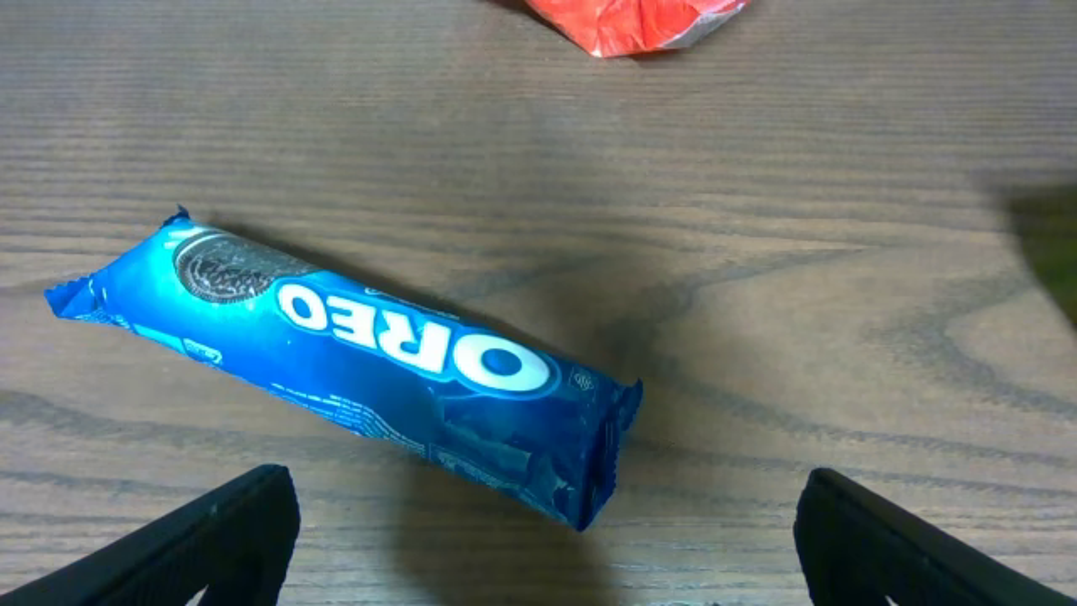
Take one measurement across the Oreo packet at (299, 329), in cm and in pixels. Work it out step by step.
Real size ≈ 16.8 cm
Endpoints: (122, 257), (614, 458)
Size in pixels = sqrt((614 - 122)^2 + (458 - 257)^2) = 531 px
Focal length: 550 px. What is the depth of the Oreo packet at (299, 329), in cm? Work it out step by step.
Distance = focal length * real size / size in pixels = 550 * 16.8 / 531 = 17.4 cm
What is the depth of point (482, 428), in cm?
15.7
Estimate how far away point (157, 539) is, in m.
0.067
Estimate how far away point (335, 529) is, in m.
0.184
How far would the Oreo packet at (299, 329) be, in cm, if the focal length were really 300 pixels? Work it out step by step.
Distance = focal length * real size / size in pixels = 300 * 16.8 / 531 = 9.5 cm
